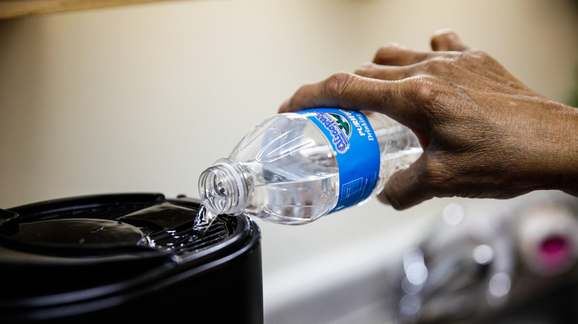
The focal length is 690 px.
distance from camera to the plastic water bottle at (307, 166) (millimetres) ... 474
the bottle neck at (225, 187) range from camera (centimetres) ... 40.0
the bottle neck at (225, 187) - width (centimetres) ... 3.0
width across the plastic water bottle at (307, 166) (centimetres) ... 7.0
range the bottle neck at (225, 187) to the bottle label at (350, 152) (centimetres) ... 7.6
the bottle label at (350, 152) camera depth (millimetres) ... 408
